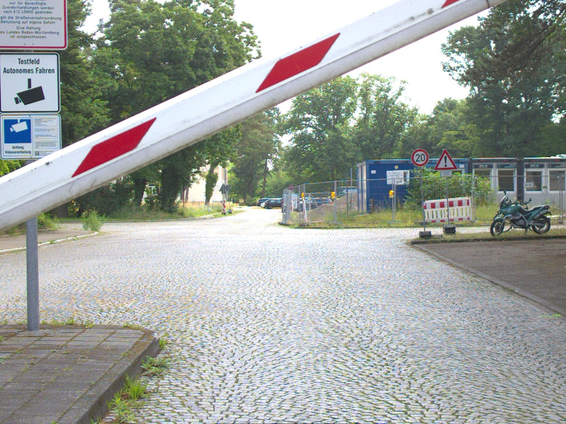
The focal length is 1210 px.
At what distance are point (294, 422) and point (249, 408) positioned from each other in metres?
0.61

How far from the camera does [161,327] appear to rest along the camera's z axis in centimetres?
1393

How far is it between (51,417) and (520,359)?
19.1ft

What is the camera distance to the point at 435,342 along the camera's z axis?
1326 centimetres

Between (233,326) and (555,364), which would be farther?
(233,326)

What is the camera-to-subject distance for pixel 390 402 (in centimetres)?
936

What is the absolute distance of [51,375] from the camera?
30.0 ft

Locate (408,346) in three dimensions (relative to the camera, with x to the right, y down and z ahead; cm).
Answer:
(131, 139, 1263)

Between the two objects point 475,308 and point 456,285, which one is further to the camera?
point 456,285

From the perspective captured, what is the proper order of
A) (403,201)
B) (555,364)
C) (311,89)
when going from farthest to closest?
(403,201) → (555,364) → (311,89)

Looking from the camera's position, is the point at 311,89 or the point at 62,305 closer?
the point at 311,89

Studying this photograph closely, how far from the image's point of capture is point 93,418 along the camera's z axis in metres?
7.67

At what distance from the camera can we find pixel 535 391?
1007 centimetres

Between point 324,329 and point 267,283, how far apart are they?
7.02m

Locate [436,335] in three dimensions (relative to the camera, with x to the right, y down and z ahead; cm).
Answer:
(174, 139, 1372)

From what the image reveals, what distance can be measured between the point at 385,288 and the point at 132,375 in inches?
450

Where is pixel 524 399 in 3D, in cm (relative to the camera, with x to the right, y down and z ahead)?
(193, 150, 971)

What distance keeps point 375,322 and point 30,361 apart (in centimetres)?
623

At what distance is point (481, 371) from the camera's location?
36.7 feet

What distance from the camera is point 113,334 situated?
465 inches

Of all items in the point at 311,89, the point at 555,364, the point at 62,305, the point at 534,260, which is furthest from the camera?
the point at 534,260

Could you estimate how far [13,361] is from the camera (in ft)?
32.4

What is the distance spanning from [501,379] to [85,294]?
9144mm
